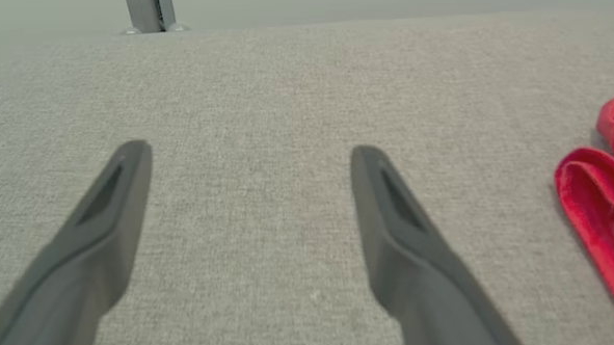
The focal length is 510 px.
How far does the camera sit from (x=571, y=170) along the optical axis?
0.728 ft

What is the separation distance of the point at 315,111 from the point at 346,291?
0.389 ft

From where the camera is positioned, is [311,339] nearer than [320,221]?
Yes

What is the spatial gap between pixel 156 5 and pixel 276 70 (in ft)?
1.47

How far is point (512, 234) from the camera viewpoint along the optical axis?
0.22 m

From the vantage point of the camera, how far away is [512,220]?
8.68 inches

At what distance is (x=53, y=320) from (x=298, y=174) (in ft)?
0.59

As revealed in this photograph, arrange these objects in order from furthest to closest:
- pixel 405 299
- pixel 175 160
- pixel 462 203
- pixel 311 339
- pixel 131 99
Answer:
pixel 131 99 → pixel 175 160 → pixel 462 203 → pixel 311 339 → pixel 405 299

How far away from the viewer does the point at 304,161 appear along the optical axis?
250mm

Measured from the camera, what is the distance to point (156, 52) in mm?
370

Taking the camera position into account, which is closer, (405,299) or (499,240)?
(405,299)

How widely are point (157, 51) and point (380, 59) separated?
0.17m

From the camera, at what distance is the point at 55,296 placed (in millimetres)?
69

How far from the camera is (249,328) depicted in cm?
18.5

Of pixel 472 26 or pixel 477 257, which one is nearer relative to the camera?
pixel 477 257

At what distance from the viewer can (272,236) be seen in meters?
0.21

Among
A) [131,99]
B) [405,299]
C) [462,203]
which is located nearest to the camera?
[405,299]

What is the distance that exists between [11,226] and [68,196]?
0.03m

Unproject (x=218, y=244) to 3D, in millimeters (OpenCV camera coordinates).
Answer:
(-37, 30, 212)

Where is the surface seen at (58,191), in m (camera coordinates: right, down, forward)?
(-0.121, 0.009, 0.238)

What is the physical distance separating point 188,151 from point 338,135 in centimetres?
7.8

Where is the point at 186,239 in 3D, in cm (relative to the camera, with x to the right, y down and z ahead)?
(-5.1, 2.8, 21.4)

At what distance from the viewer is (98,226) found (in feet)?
0.26
